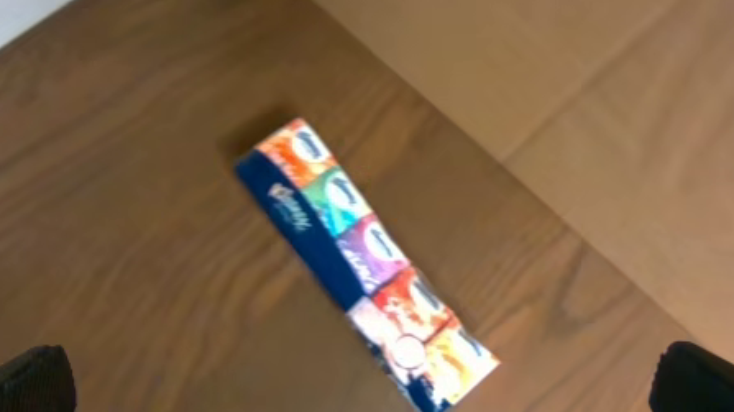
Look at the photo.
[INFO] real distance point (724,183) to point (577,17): 16 cm
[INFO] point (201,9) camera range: 54 cm
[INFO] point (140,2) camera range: 53 cm
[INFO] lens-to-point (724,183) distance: 37 cm
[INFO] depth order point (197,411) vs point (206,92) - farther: point (206,92)
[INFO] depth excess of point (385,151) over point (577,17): 17 cm
